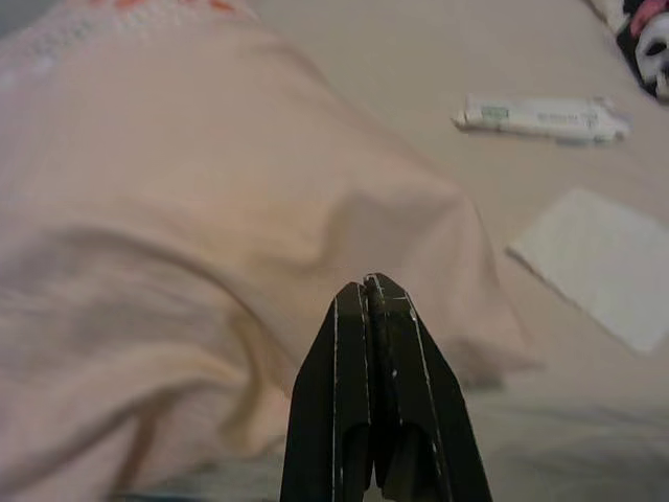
point (602, 260) or point (280, 145) in front:
point (280, 145)
larger camera distance the pink pillow at (209, 240) or point (272, 438):
point (272, 438)
point (278, 292) camera distance (centimeters):
23
measured depth of point (50, 407) (centimeters):
24
3D dist point (602, 260) to point (278, 292) (centimeters):
24
